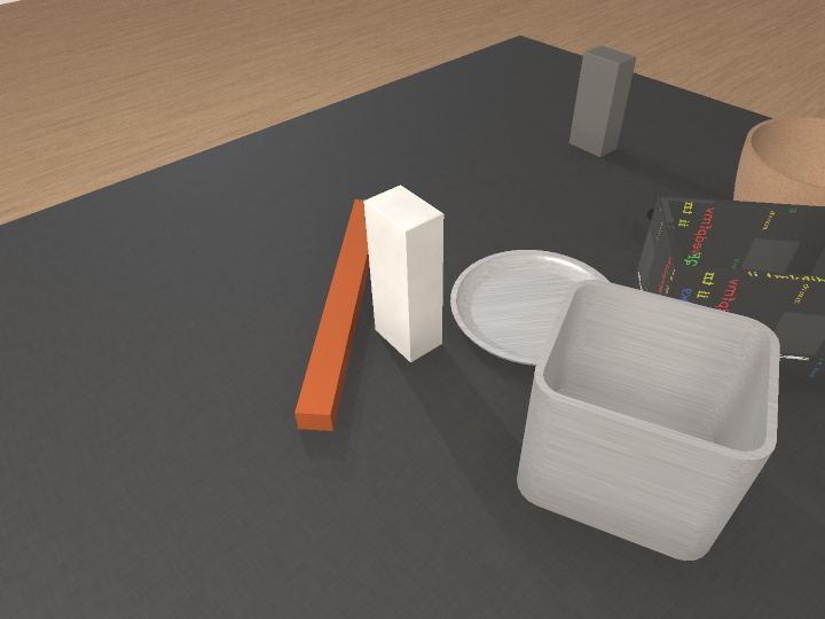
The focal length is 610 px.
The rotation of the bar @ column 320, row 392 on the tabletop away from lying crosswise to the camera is 85°.
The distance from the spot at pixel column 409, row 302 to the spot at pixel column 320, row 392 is 3 inches.
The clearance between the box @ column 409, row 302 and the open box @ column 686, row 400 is 4 inches.
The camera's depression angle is 43°.
